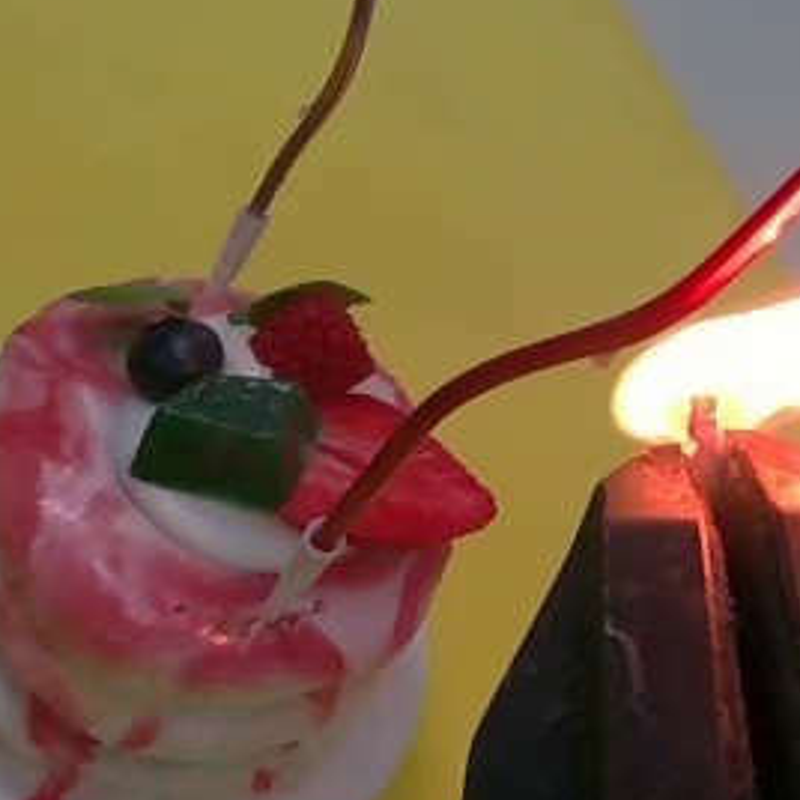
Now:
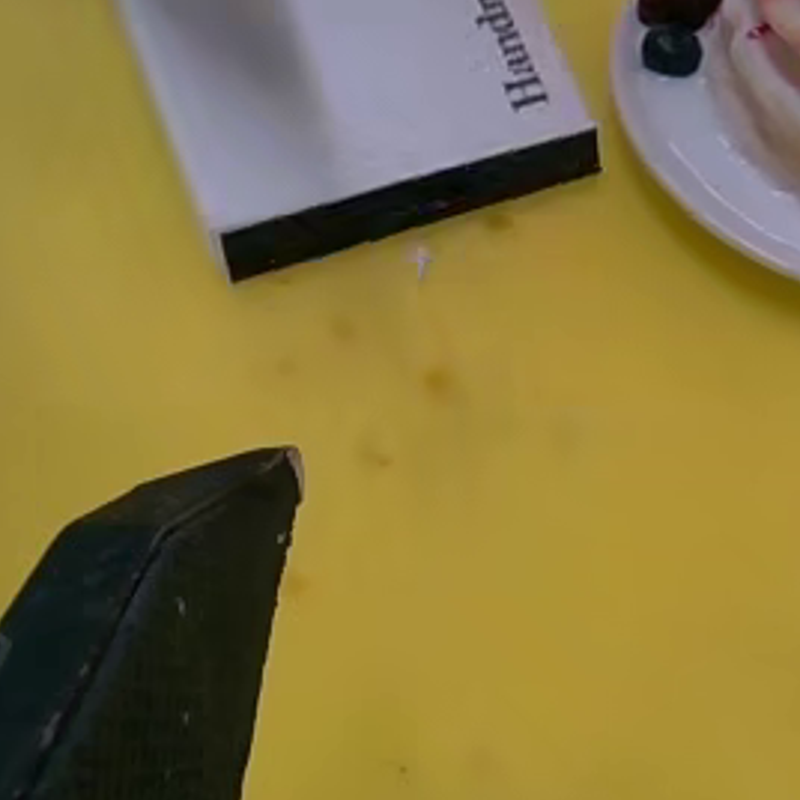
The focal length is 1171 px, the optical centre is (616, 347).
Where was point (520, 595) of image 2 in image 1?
out of view
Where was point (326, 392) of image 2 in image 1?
out of view
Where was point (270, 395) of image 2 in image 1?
out of view
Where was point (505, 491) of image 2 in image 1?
out of view
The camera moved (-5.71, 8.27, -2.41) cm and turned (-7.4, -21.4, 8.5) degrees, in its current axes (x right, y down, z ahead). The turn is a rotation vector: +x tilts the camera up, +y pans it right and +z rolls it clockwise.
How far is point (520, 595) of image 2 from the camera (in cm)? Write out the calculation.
Same point in image 1: out of view, so can't triangulate
Depth ≈ 20.3 cm
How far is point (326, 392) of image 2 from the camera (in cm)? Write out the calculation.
Same point in image 1: out of view, so can't triangulate
Depth ≈ 21.9 cm
